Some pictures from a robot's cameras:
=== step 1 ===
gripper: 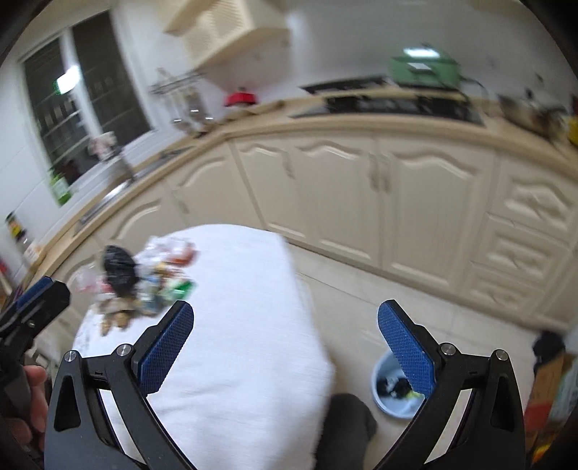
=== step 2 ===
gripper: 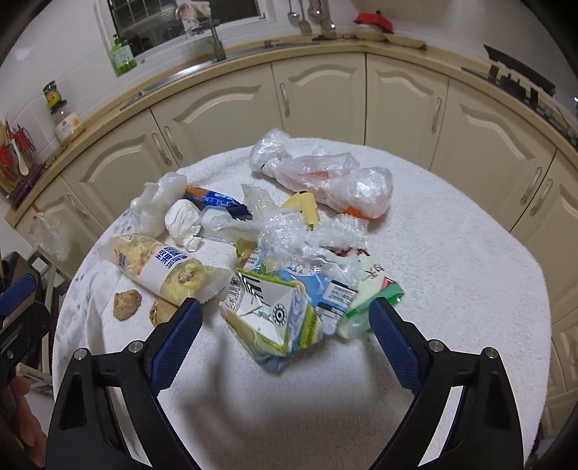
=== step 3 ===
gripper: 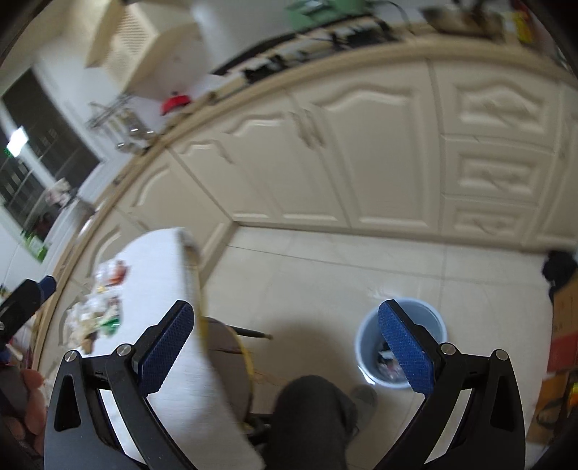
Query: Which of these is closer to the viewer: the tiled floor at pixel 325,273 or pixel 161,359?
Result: pixel 161,359
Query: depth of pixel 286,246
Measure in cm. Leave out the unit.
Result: 120.9
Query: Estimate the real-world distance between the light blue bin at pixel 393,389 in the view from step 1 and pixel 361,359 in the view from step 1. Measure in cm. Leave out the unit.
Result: 21.9
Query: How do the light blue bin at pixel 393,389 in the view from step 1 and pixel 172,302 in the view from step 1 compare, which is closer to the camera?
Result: pixel 172,302 in the view from step 1
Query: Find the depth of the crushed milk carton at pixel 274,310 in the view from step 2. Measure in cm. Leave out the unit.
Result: 11.2
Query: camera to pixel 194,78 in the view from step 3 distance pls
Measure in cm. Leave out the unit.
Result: 116.5
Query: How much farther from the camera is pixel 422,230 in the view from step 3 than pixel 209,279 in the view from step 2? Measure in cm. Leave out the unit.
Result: 62.7
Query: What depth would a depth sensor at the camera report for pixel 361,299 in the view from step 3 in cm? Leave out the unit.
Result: 85.1
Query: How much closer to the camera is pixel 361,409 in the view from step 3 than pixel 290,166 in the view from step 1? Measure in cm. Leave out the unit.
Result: 38.5
